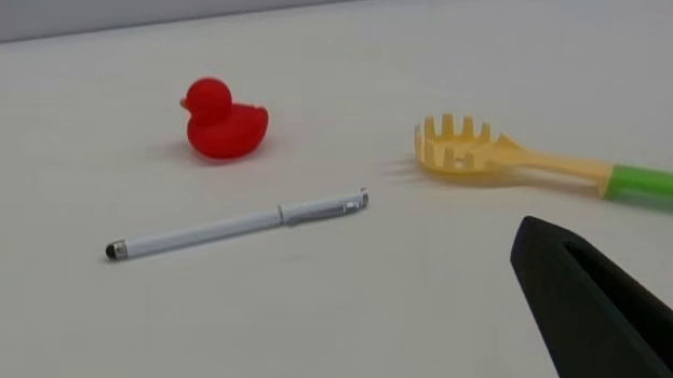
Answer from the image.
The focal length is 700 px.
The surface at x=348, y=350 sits 29.3 centimeters from the camera.
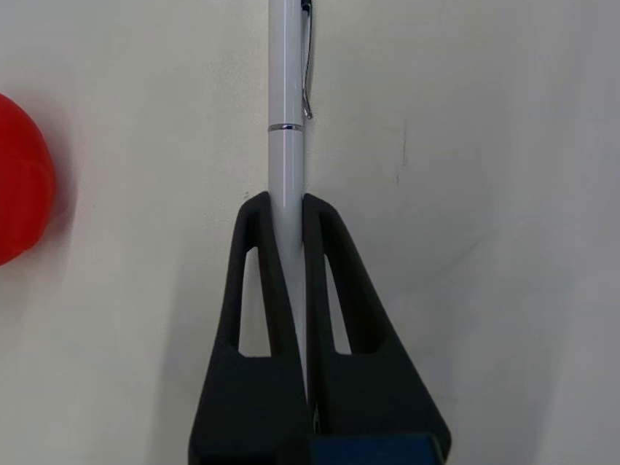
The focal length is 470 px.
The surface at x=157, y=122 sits 13.5 centimeters from the camera.
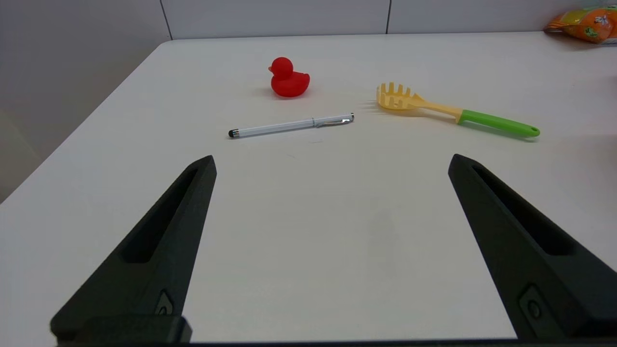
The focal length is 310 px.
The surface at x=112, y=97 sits 41.2 centimeters from the camera.
